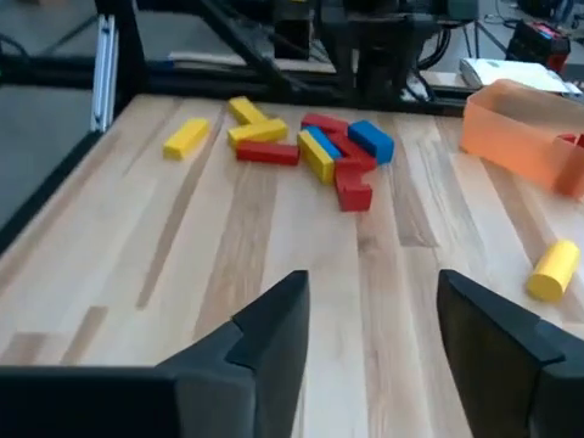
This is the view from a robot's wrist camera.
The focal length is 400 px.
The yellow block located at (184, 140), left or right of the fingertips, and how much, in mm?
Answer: left by 199
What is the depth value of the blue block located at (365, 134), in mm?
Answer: 505
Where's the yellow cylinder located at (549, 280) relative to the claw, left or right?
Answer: right
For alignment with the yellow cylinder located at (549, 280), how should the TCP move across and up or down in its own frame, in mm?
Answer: right by 176; down by 114
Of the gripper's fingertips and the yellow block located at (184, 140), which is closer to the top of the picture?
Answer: the yellow block located at (184, 140)
